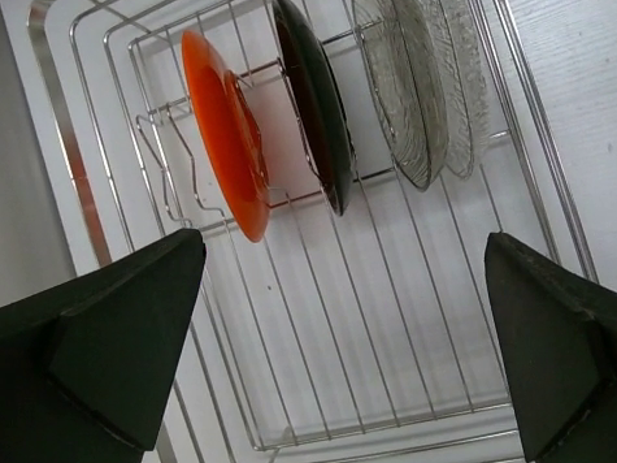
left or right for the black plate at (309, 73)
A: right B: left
B: left
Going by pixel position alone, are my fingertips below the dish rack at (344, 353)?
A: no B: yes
A: no
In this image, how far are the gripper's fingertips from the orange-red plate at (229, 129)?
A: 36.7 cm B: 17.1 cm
B: 17.1 cm
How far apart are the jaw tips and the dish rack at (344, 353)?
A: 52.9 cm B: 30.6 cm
B: 30.6 cm
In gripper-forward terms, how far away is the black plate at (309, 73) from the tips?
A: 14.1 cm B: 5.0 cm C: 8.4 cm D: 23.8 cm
A: 14.1 cm
